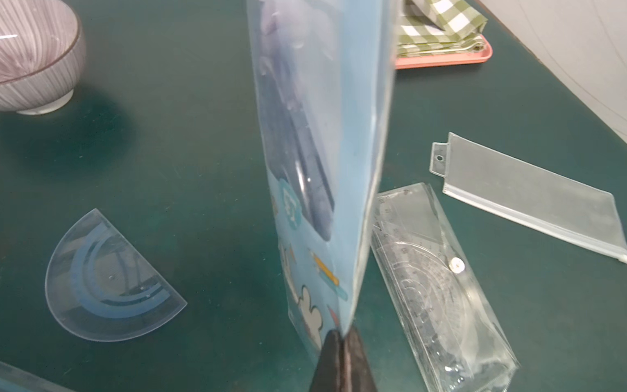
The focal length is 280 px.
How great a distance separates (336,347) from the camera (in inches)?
3.28

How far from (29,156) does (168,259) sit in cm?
14.6

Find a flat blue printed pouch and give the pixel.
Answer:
(325, 147)

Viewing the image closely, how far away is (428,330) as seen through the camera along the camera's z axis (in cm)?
21.9

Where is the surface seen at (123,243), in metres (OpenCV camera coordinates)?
(-0.144, 0.034, 0.227)

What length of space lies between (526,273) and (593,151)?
0.25 metres

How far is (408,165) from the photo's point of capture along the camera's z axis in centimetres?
29.8

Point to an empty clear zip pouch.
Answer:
(534, 198)

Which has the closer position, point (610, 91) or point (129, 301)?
point (129, 301)

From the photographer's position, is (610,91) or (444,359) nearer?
(444,359)

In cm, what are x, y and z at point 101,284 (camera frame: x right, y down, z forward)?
(-14.9, 5.9, 21.2)

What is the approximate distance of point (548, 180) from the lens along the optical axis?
31.5cm

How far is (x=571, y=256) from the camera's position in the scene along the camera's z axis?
0.27 meters

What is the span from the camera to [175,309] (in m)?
0.21

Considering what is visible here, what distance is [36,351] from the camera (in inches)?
7.53

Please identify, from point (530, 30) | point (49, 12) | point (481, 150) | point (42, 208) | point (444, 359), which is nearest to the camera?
point (444, 359)

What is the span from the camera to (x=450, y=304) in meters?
0.23

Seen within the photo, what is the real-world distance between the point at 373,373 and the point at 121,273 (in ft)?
0.65

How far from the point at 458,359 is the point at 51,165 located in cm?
36.4

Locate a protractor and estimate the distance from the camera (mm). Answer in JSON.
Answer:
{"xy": [109, 284], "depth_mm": 213}
